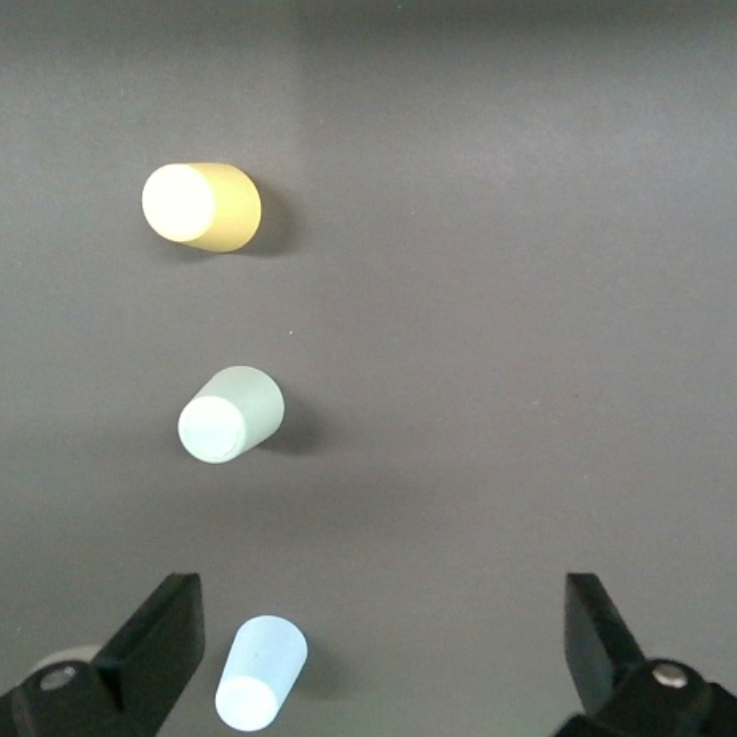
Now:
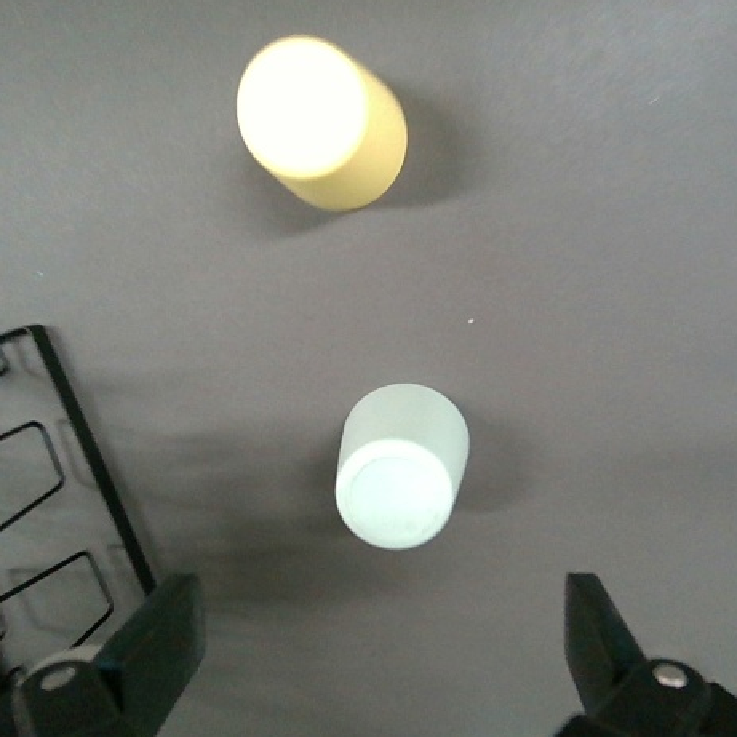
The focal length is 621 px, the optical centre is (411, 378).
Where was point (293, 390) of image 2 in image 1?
[176, 360]
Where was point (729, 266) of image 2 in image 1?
[456, 320]
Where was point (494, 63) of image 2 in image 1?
[320, 175]
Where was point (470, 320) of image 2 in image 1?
[291, 331]
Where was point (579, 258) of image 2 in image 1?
[363, 302]
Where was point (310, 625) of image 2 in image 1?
[172, 517]
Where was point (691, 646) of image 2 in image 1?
[420, 564]
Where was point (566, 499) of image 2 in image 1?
[345, 455]
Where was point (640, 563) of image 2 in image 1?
[389, 504]
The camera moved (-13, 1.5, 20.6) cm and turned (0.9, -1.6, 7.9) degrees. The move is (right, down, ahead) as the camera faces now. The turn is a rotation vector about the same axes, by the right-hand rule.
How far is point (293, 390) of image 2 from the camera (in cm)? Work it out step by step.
Match in image 1: (176, 360)
Lens distortion: small
With the camera's turn undone = (176, 360) rotated by (-0.9, 1.6, -7.9) degrees = (196, 401)
Shift in x = 196 - 293 = -97 px
Pixels from centre = 196 - 411 = -215 px
Depth = (focal length * move right - pixels from centre * move ahead) / shift = (621 * (-13) - (-215) * 20.6) / (-97) = (-8073 - (-4429)) / (-97) = -3644 / (-97) = 37.6 cm
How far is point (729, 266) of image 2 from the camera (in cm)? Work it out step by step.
Match in image 1: (456, 320)
Lens distortion: small
With the camera's turn undone = (456, 320) rotated by (-0.9, 1.6, -7.9) degrees = (466, 323)
Shift in x = 466 - 729 = -263 px
Pixels from centre = 466 - 411 = 55 px
Depth = (focal length * move right - pixels from centre * move ahead) / shift = (621 * (-13) - 55 * 20.6) / (-263) = (-8073 - 1133) / (-263) = -9206 / (-263) = 35.0 cm
